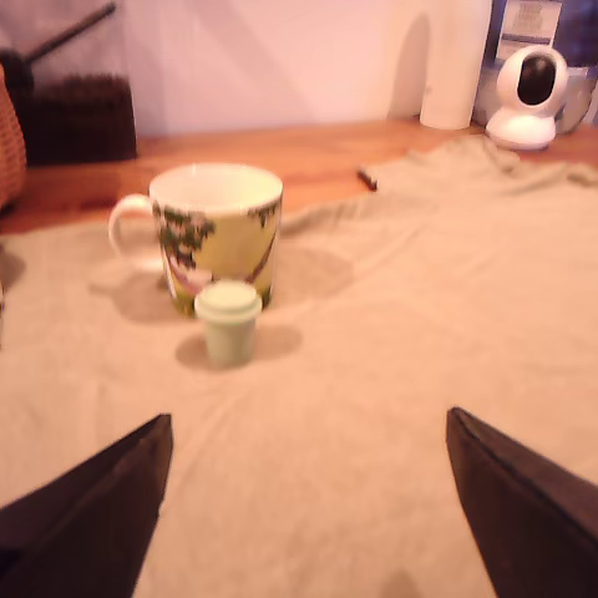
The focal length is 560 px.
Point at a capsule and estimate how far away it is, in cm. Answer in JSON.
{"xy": [228, 322], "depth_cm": 29.5}
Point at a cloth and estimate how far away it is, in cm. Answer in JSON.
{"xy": [480, 336], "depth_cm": 34.9}
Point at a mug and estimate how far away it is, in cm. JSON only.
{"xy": [216, 231], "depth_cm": 32.0}
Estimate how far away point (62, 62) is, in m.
0.645
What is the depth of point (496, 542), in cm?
10.1
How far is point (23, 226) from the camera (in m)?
0.479
